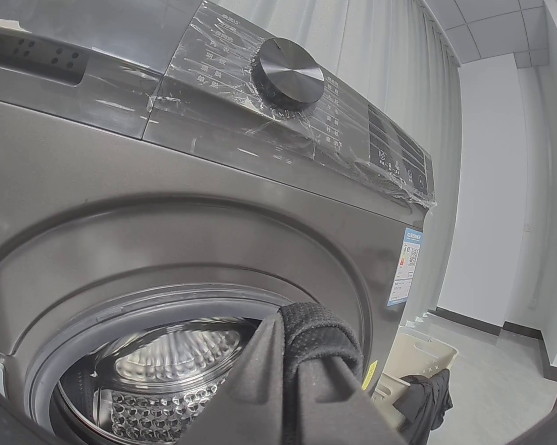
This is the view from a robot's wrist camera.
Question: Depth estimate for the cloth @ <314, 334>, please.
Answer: In this image, the depth of the cloth @ <314, 334> is roughly 3.0 inches.

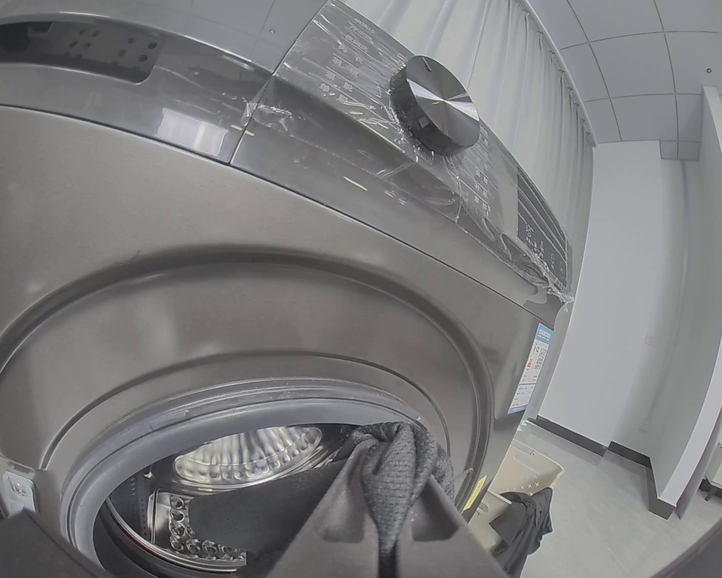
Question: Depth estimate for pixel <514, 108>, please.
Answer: In this image, the depth of pixel <514, 108> is roughly 42.1 inches.

